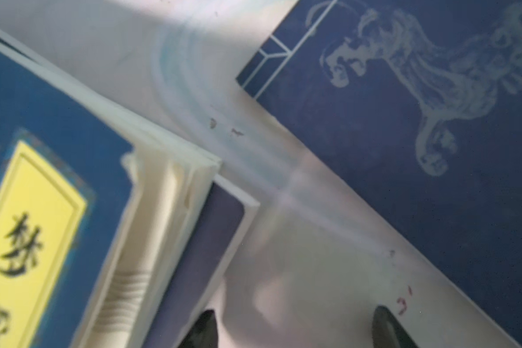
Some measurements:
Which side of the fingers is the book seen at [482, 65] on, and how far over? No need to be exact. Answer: right by 6 centimetres
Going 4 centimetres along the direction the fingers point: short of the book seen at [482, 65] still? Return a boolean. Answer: false
